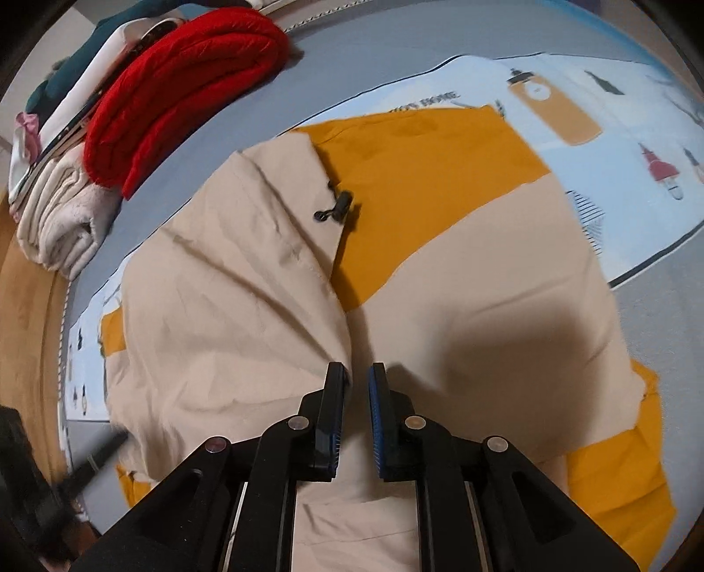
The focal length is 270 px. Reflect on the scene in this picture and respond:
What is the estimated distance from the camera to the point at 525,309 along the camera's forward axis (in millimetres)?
121

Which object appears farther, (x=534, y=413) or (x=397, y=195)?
(x=397, y=195)

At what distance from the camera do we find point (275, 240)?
16.9 cm

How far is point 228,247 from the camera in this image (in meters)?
0.182

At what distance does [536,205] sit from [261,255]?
0.177 meters

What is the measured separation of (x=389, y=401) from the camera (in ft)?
0.306

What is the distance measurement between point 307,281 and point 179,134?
0.593m

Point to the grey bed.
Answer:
(396,53)

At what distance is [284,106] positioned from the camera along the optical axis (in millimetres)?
337

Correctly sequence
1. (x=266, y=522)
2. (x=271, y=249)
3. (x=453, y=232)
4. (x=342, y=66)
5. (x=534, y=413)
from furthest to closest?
(x=342, y=66) > (x=271, y=249) > (x=453, y=232) > (x=534, y=413) > (x=266, y=522)

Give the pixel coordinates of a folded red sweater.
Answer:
[175,88]

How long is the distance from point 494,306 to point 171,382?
234 millimetres

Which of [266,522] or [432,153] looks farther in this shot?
[432,153]

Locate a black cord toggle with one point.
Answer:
(336, 206)

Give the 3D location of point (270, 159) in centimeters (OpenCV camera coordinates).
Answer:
(-7.0, -11.8, 20.3)

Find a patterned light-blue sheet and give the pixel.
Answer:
(606, 110)

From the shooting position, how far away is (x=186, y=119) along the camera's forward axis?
0.417 metres

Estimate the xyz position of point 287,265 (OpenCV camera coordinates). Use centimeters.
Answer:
(-3.9, -2.0, 16.2)

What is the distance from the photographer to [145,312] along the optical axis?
0.621 feet

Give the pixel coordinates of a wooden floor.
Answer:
(31, 317)

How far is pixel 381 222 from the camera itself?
6.62 inches

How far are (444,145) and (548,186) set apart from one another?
3.47 inches
